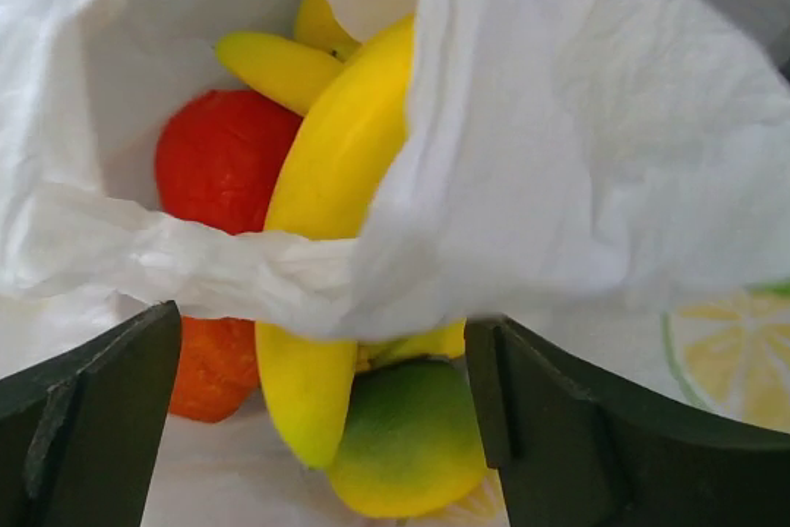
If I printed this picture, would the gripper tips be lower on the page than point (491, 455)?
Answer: No
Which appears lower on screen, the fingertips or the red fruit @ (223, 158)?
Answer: The fingertips
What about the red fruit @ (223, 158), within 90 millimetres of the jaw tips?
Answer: No
